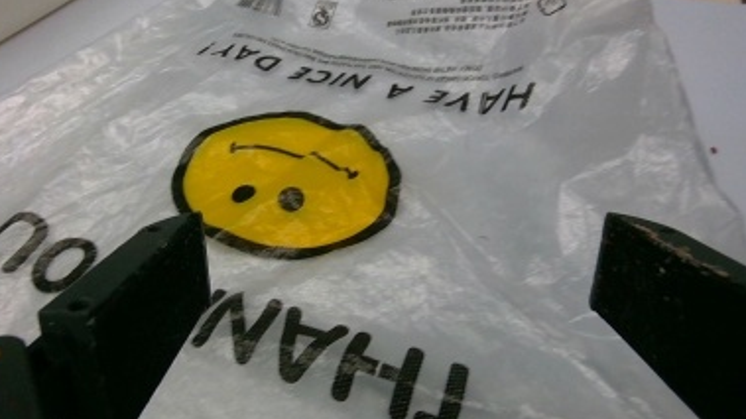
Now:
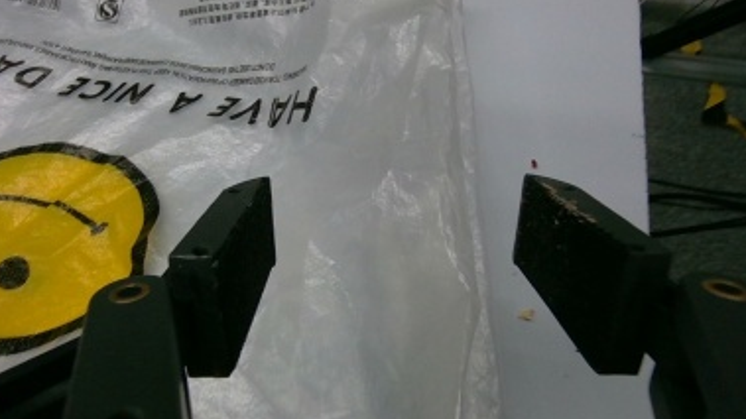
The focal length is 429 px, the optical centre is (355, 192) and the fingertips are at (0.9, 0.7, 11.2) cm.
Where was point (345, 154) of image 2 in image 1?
[566, 135]
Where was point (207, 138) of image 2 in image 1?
[425, 118]
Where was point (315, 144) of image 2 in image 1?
[533, 127]
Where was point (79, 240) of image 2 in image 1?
[336, 182]
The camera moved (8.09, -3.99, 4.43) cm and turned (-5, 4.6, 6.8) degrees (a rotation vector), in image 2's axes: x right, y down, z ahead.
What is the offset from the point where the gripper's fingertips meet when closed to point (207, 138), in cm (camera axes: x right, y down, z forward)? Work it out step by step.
Same point in image 1: (425, 118)
Lens distortion: small
Corrected for the turn = (425, 118) rotated by (5, -4.6, -6.8) degrees = (380, 74)
Parallax in x = 380 − 207 = 173 px
Pixels from centre = 380 − 355 = 25 px
Depth = (focal length × move right − pixels from centre × move ahead) ÷ parallax = (429 × 8.09 − 25 × 4.43) ÷ 173 = (3470.61 − 110.75) ÷ 173 = 3359.86 ÷ 173 = 19.4 cm
Right of the camera = (x − centre x) × depth ÷ focal length = (207 − 355) × 19.4 ÷ 429 = -6.7 cm
Down from the camera = (y − centre y) × depth ÷ focal length = (138 − 192) × 19.4 ÷ 429 = -2.4 cm
From the fingertips = (right, down, depth) − fingertips = (-6.7, -2.4, 19.4) − (0.9, 0.7, 11.2) = (-7.6, -3.1, 8.2) cm
Between the fingers? no
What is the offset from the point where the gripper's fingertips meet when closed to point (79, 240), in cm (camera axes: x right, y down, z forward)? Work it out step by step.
Same point in image 1: (336, 182)
Lens distortion: small
Corrected for the turn = (336, 182) rotated by (5, -4.6, -6.8) degrees = (298, 149)
Parallax in x = 298 − 79 = 219 px
Pixels from centre = 298 − 355 = -57 px
Depth = (focal length × move right − pixels from centre × move ahead) ÷ parallax = (429 × 8.09 − (-57) × 4.43) ÷ 219 = (3470.61 − (-252.51)) ÷ 219 = 3723.12 ÷ 219 = 17.0 cm
Right of the camera = (x − centre x) × depth ÷ focal length = (79 − 355) × 17.0 ÷ 429 = -10.9 cm
Down from the camera = (y − centre y) × depth ÷ focal length = (240 − 192) × 17.0 ÷ 429 = 1.9 cm
From the fingertips = (right, down, depth) − fingertips = (-10.9, 1.9, 17.0) − (0.9, 0.7, 11.2) = (-11.8, 1.2, 5.8) cm
Between the fingers? no
